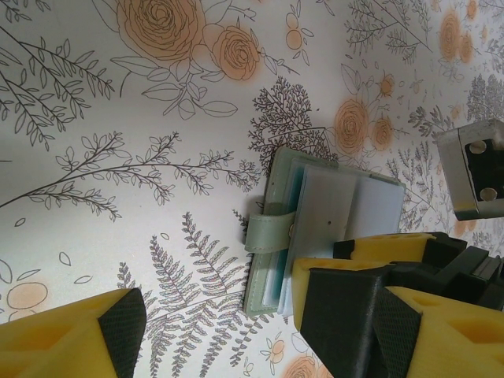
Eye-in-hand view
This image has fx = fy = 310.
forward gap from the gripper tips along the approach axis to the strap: 79 mm
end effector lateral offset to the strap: 6 mm right
